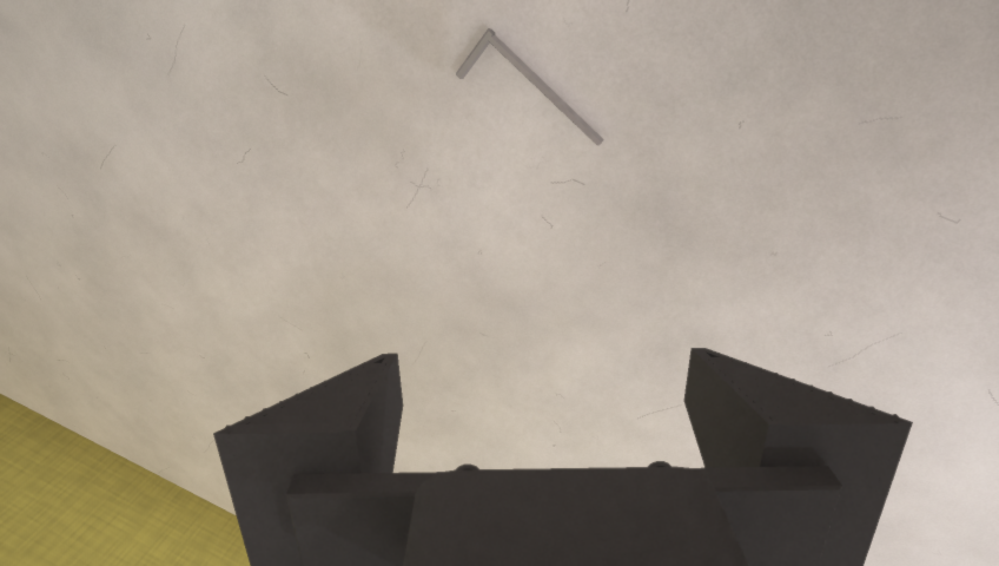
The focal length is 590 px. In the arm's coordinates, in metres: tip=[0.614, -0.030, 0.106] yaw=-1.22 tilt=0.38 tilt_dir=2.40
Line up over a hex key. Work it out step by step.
Hex key: at (529, 76)
Going straight down, the gripper lands at: (616, 198)
Gap right in the picture ~ -0.036 m
Gap up in the picture ~ 0.046 m
Picture right, in the arm's axes = (cos(yaw), sin(yaw)) = (cos(-1.22), sin(-1.22)) = (0.344, -0.939)
Picture up, in the arm's axes = (-sin(yaw), cos(yaw)) = (0.939, 0.344)
Move = gap right * picture right + gap up * picture up = -0.036 * (0.344, -0.939) + 0.046 * (0.939, 0.344) = (0.031, 0.050) m
Goal = tip + move = (0.614, -0.030) + (0.031, 0.050) = (0.645, 0.020) m
Length of the move = sqrt(0.031**2 + 0.050**2) = 0.059 m
Lined up before moving (within 0.02 m)? 0.059 >= 0.02, so no
